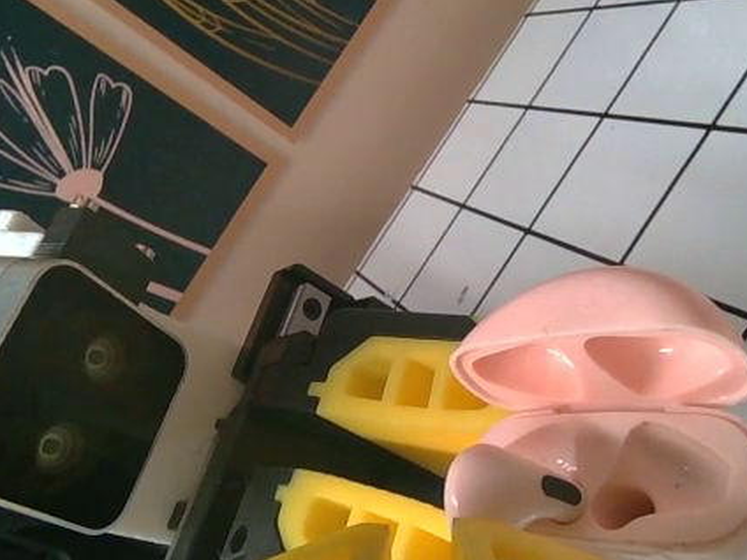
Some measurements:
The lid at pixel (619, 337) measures 0.9 in across.
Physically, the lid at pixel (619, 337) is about 1.5 in in length.
